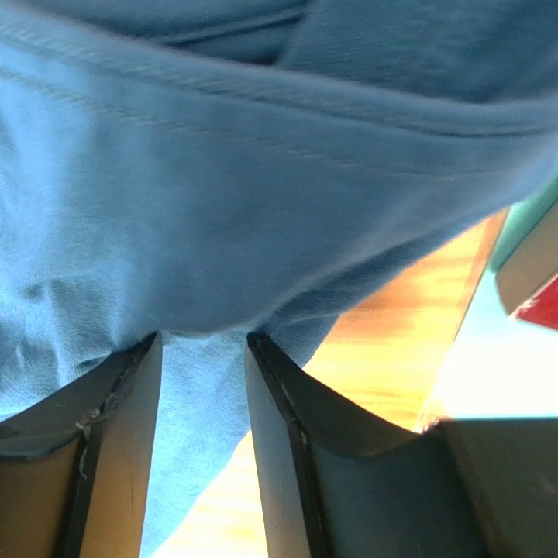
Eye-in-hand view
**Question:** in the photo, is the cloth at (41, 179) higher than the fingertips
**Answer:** yes

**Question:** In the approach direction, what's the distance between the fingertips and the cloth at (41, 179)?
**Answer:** 1.2 centimetres

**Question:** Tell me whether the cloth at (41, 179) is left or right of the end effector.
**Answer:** left

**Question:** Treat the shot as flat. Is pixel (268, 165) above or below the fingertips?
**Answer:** above

